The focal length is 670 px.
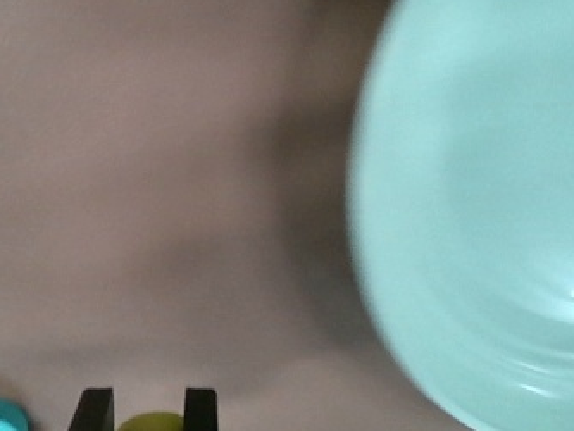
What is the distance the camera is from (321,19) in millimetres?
156

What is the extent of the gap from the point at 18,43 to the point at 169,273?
0.236 feet

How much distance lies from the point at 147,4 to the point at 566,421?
0.165m

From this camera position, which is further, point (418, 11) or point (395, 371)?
point (395, 371)

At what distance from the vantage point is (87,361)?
0.621 feet

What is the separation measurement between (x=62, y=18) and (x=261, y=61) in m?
0.047

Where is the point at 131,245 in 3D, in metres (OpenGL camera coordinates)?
(-0.042, -0.008, -0.175)

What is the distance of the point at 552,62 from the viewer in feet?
0.553

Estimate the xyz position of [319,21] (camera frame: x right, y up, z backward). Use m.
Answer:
(0.007, 0.045, -0.157)

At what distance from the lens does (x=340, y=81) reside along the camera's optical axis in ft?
0.539

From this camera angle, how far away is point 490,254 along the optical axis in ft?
0.620

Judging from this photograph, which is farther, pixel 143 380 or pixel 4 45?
pixel 143 380

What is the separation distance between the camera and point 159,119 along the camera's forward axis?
16.0 cm

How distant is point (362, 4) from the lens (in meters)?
0.157

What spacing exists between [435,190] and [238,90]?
0.056 meters

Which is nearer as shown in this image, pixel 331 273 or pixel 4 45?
pixel 4 45

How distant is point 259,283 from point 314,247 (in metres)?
0.018

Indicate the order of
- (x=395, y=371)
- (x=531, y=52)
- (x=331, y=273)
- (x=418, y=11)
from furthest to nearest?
(x=395, y=371), (x=331, y=273), (x=531, y=52), (x=418, y=11)

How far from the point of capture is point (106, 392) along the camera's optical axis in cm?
15.2

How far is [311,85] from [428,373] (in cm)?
7.9

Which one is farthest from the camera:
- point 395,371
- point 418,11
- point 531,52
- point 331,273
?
point 395,371

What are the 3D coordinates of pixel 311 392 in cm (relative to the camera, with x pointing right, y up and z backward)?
(0.7, -5.4, -20.9)

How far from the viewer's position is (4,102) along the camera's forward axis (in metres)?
0.151
